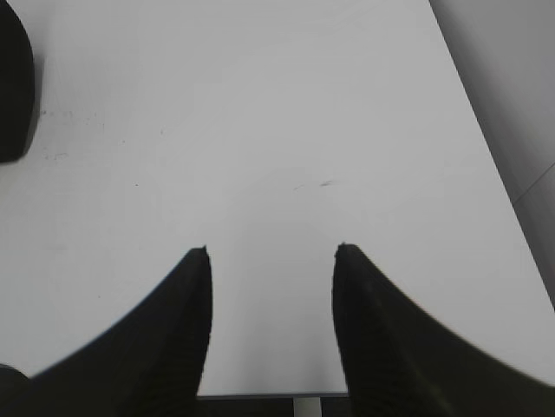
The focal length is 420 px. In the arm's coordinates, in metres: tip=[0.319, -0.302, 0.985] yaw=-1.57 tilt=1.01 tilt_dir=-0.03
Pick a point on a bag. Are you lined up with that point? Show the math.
Bag: pixel (13, 86)
Going straight down, the gripper lands at: (256, 394)
Error right in the image ≈ -0.212 m
Error up in the image ≈ 0.237 m
Image right, in the arm's axes = (cos(yaw), sin(yaw)) = (cos(-1.57), sin(-1.57)) = (0.001, -1.000)
Image up, in the arm's axes = (-sin(yaw), cos(yaw)) = (1.000, 0.001)
Move = error right × image right + error up × image up = -0.212 × (0.001, -1.000) + 0.237 × (1.000, 0.001) = (0.237, 0.212) m
Target = tip + move = (0.319, -0.302) + (0.237, 0.212) = (0.556, -0.090) m
Distance to move = √(0.237² + 0.212²) = 0.318 m
Lined up (within 0.02 m)? 0.318 ≥ 0.02, so no
